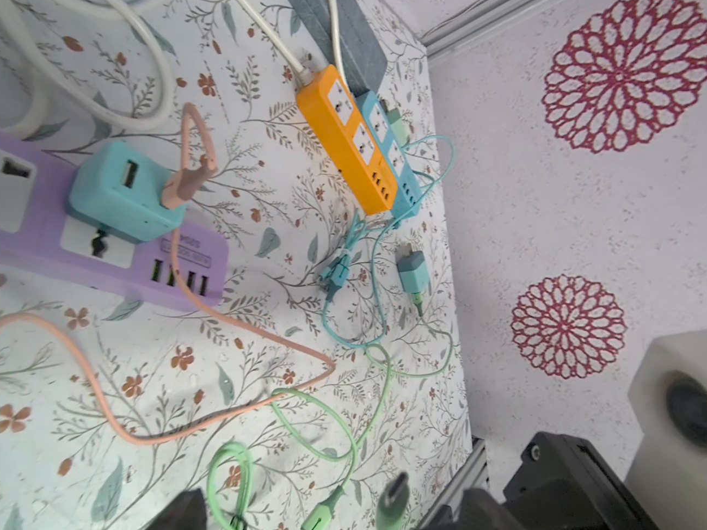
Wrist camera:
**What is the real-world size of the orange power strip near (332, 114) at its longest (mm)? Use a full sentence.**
Lengthwise, the orange power strip near (332, 114) comes in at around 151mm.

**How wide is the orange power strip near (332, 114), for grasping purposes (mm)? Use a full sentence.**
The orange power strip near (332, 114) is approximately 52mm in width.

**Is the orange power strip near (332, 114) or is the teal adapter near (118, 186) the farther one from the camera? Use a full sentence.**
Between the orange power strip near (332, 114) and the teal adapter near (118, 186), the more distant from the lens is the orange power strip.

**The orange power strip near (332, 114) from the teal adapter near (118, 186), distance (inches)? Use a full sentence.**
The orange power strip near (332, 114) and the teal adapter near (118, 186) are 10in apart.

